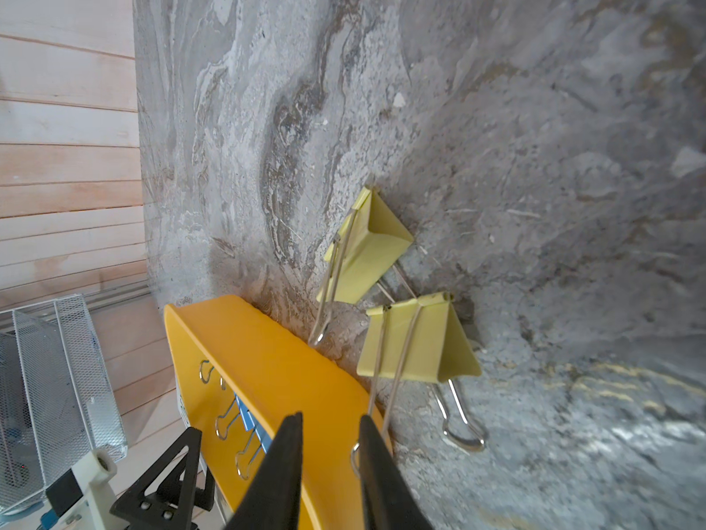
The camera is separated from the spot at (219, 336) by 0.205 m.
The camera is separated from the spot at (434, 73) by 0.112 m.
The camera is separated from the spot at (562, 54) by 0.088 m.
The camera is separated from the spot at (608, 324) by 0.096 m.
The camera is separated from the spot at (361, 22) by 0.127 m.
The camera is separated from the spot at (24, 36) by 0.315 m.
